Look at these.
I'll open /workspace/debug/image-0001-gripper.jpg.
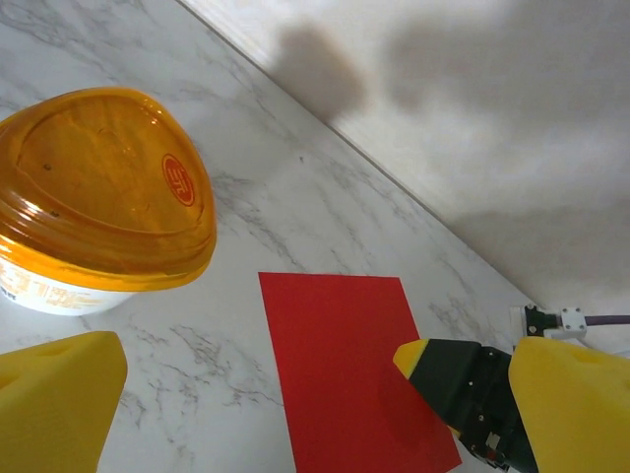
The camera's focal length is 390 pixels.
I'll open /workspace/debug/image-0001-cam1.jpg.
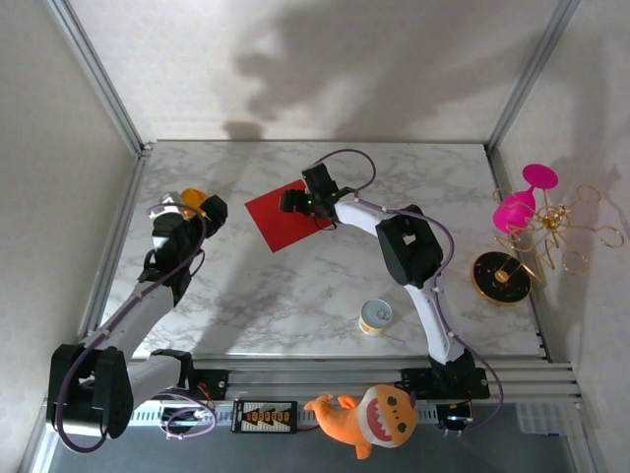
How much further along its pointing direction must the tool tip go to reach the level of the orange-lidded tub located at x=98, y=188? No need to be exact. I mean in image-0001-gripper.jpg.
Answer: 7cm
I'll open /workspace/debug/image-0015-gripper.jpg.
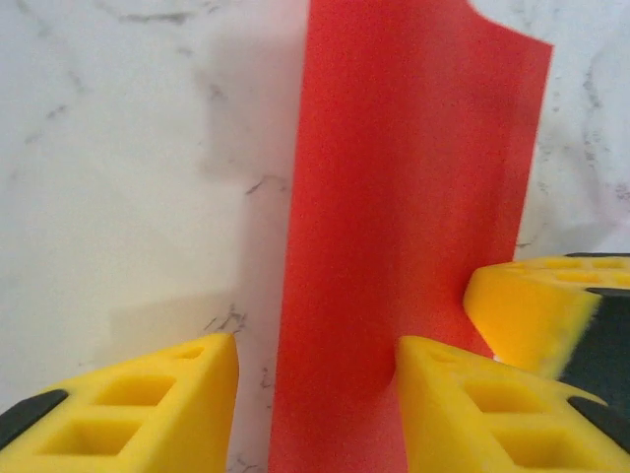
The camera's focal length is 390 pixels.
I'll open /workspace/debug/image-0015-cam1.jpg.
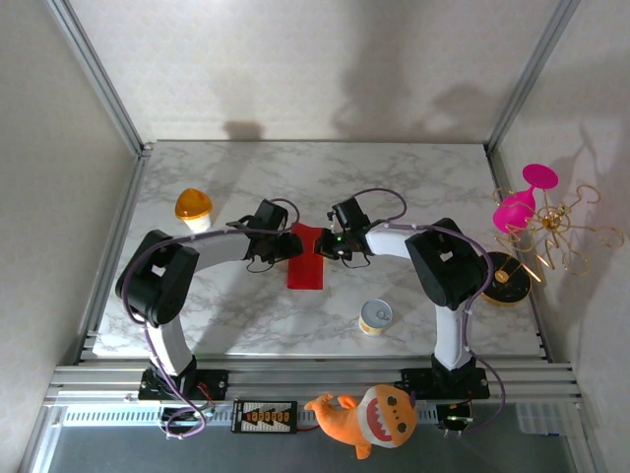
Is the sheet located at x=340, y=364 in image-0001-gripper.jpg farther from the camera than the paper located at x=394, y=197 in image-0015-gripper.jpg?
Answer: yes
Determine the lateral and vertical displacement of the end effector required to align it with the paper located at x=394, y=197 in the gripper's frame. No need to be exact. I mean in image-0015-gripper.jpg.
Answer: 2cm right, 3cm up
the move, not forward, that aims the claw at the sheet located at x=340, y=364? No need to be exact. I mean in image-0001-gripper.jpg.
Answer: 2cm right, 19cm down
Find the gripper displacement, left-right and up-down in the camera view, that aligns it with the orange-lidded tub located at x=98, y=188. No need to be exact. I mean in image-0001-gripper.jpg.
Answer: 9cm left, 1cm up
